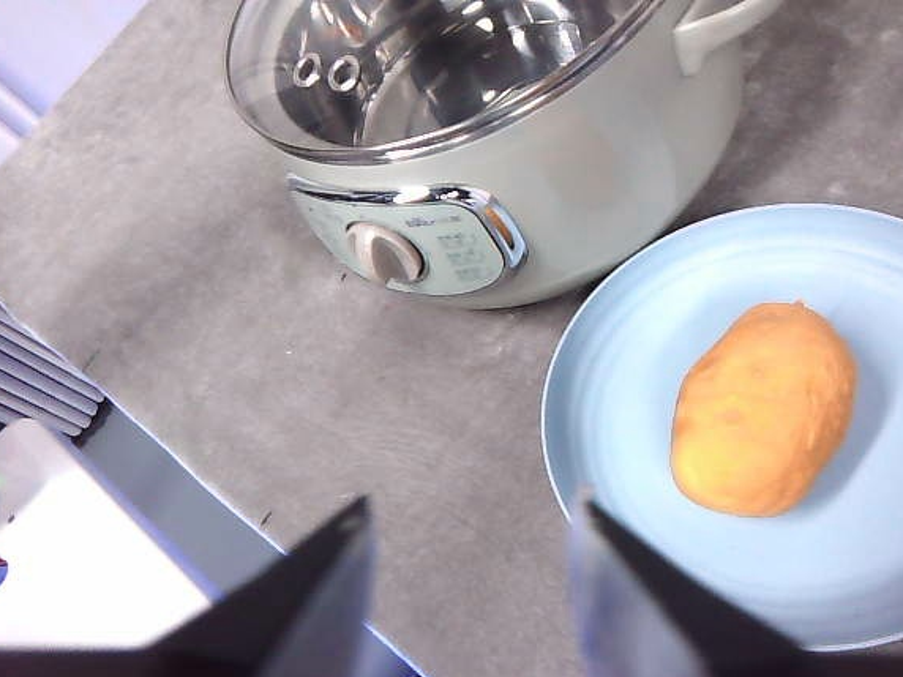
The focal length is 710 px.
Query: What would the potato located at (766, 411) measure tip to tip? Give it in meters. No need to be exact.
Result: 0.09 meters end to end.
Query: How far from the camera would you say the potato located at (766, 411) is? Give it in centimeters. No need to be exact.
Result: Depth: 26 centimeters.
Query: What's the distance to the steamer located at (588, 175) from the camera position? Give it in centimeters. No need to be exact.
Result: About 31 centimeters from the camera.
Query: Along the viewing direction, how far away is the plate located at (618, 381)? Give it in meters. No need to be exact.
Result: Around 0.35 meters.
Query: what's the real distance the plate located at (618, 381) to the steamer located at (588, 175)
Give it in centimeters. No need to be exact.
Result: ~10 centimeters
